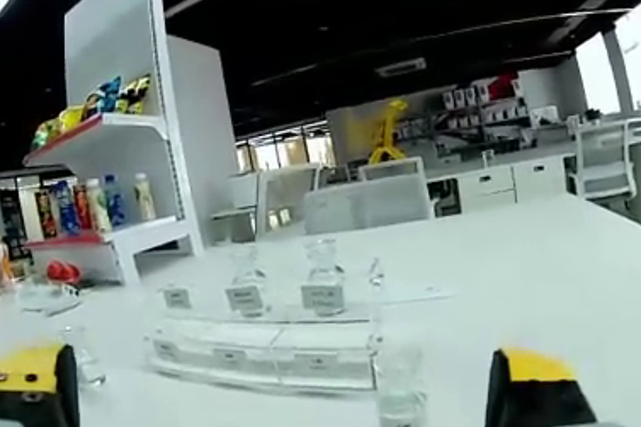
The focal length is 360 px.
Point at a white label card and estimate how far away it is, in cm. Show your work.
Location: (320, 298)
Endpoints: (301, 298), (344, 298)
Size in pixels = 344 - 301 = 43 px
Actual size ≈ 5.0 cm
Distance from the camera = focal length * actual size / size in pixels = 360 * 5.0 / 43 = 41.9 cm
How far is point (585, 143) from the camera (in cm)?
177.8
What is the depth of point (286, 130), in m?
5.59
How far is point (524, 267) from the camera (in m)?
0.52
